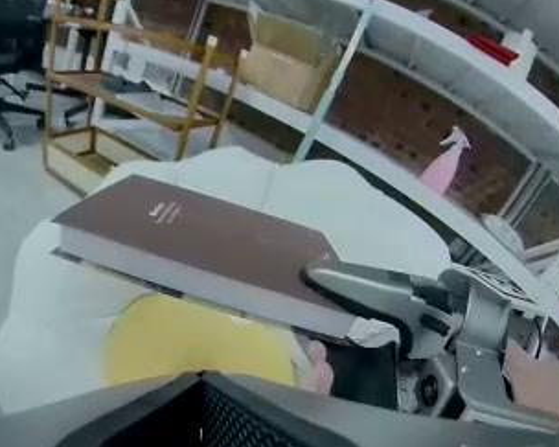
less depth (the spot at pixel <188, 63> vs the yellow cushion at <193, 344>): The yellow cushion at <193, 344>
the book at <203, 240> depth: 22.0 cm
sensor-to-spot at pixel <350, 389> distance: 18.3 cm
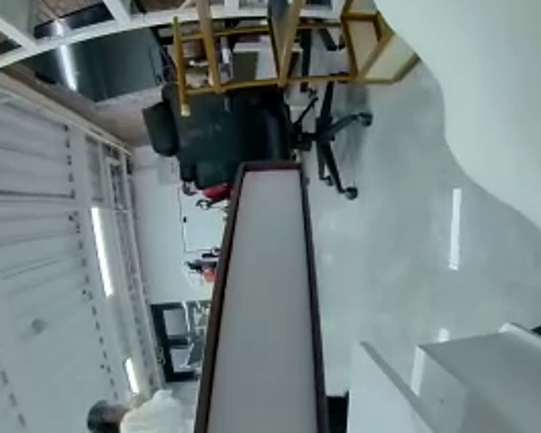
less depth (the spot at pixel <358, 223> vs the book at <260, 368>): The book at <260, 368>
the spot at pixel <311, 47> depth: 224.2 cm
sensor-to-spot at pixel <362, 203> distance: 164.4 cm
